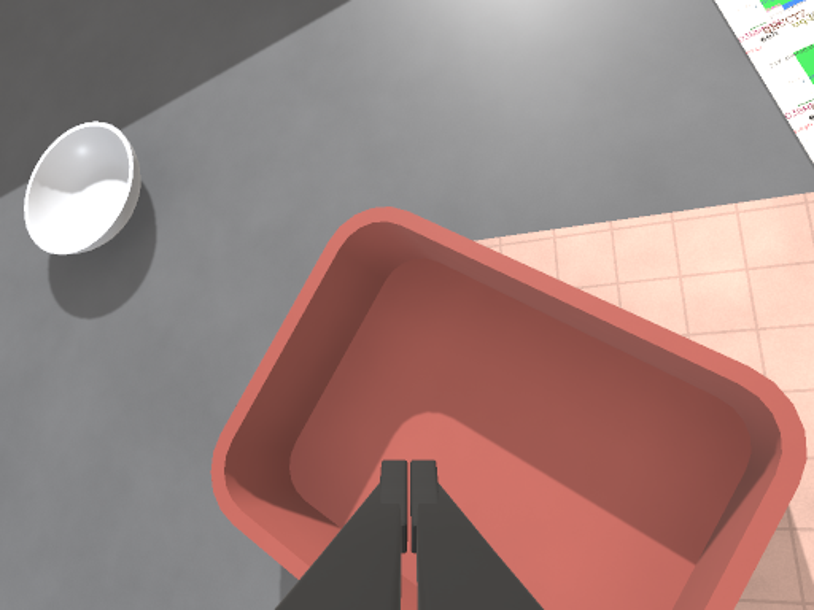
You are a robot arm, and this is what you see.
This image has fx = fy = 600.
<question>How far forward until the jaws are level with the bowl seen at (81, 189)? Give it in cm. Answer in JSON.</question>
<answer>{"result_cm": 25.3}</answer>
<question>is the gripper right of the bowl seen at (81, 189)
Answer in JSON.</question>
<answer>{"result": true}</answer>
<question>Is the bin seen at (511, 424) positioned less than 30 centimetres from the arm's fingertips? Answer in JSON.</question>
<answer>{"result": true}</answer>
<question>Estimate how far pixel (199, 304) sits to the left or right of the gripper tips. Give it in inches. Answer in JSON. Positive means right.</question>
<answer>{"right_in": -4.7}</answer>
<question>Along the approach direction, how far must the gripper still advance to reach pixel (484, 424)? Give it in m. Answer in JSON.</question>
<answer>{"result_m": 0.102}</answer>
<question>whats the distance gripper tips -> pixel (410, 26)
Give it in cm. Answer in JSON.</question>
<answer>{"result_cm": 26.6}</answer>
